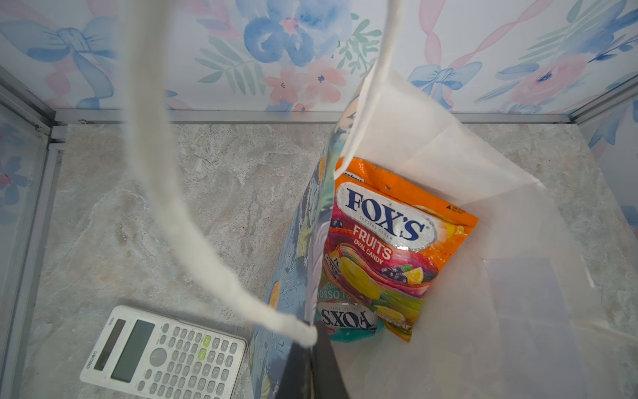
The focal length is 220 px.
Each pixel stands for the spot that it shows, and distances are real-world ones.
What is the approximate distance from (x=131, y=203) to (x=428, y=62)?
529 millimetres

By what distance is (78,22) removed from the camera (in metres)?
0.262

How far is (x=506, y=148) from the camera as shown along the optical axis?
507 millimetres

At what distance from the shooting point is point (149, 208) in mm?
328

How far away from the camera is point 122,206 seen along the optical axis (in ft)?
1.057

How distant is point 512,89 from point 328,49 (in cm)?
44.6

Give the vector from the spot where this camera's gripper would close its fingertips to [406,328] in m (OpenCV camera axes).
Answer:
(0.070, 0.036, 0.074)

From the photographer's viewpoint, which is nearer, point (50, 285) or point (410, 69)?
point (50, 285)

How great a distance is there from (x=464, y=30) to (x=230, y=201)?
447 mm

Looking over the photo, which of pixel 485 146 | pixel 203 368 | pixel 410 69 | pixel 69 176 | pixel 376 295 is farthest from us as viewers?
pixel 410 69

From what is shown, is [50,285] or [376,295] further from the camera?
[50,285]

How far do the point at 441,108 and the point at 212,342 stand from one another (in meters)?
0.331

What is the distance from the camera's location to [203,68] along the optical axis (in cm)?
33.8

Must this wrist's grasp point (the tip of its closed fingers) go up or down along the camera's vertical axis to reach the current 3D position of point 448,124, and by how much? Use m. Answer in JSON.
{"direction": "up", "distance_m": 0.094}

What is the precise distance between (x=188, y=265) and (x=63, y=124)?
30.5cm

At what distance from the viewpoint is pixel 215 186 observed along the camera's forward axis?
1.169 feet

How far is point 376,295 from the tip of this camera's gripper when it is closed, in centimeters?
8.5

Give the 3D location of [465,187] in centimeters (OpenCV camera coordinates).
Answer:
(10.3, -1.1, 15.2)

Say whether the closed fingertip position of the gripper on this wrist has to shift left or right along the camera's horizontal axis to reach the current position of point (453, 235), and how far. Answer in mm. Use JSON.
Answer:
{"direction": "right", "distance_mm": 89}

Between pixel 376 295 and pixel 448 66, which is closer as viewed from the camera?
pixel 376 295

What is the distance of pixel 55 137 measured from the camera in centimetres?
34.5

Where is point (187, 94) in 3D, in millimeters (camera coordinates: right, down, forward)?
(-213, -172, 376)

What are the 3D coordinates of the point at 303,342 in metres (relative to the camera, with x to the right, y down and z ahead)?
(-0.004, 0.045, 0.079)

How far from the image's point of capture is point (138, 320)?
0.275 meters

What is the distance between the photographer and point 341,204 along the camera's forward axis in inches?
5.89

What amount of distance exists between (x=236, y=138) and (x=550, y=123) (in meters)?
0.760

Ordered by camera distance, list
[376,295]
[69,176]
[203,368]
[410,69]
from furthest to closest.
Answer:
[410,69], [69,176], [203,368], [376,295]
